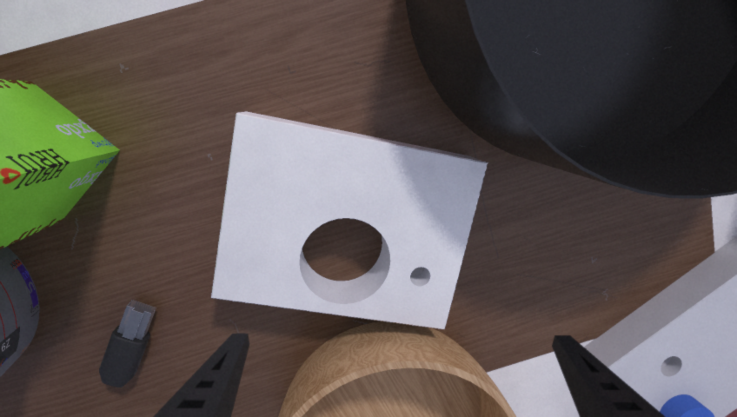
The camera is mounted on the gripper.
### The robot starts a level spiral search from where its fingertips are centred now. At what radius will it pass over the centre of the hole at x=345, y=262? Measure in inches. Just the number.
0.5

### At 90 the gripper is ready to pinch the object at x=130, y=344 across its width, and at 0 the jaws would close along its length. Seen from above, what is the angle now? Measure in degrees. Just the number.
66

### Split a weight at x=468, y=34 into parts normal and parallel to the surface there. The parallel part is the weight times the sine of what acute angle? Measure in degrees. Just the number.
90

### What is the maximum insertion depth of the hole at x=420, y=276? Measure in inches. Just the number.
0.5

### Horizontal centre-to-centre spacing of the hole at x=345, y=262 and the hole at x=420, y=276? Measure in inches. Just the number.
1.4

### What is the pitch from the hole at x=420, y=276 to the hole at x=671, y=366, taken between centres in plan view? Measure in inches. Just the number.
6.0

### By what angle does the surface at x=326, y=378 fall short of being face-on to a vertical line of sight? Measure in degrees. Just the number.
89

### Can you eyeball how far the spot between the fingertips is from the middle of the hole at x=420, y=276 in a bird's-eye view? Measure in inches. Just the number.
1.0

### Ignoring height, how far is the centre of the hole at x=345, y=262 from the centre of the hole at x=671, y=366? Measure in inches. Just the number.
7.3

